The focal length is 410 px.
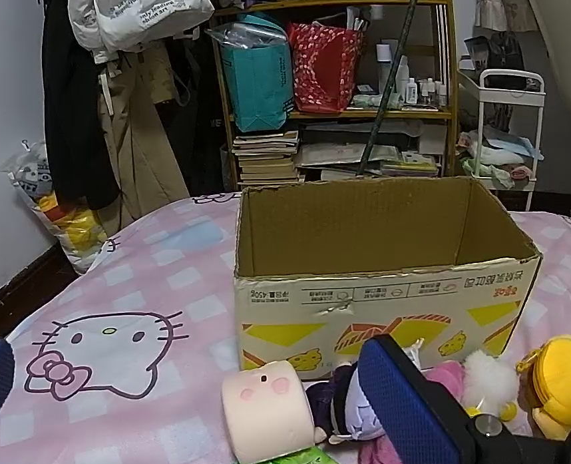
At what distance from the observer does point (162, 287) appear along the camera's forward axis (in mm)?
456

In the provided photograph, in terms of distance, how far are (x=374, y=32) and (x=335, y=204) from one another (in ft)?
3.550

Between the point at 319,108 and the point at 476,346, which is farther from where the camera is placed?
the point at 319,108

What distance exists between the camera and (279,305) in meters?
0.280

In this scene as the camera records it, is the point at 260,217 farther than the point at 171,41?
No

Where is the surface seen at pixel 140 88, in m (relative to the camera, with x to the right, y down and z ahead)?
(-0.402, -0.414, 1.075)

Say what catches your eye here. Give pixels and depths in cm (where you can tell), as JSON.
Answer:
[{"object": "open cardboard box", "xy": [386, 292], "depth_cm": 27.8}, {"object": "purple doll", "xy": [333, 405], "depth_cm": 26.5}, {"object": "white fluffy toy", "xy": [490, 380], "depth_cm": 27.4}, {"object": "pale pink roll-shaped plush", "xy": [265, 409], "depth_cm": 23.4}, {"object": "yellow plush", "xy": [564, 385]}]

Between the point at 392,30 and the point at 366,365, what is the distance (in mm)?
1351

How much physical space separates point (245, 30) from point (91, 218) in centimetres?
70.5

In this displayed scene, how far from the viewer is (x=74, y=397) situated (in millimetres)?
310

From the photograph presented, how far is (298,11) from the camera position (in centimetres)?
105.2

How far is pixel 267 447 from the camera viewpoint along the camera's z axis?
8.99 inches

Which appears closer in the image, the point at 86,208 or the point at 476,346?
the point at 476,346

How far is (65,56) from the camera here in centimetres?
90.9

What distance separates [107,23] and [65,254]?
2.762 ft

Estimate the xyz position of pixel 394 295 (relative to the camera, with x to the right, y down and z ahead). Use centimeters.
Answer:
(7.8, 4.4, 28.1)

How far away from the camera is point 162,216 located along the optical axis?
25.26 inches

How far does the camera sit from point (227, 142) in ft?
4.043
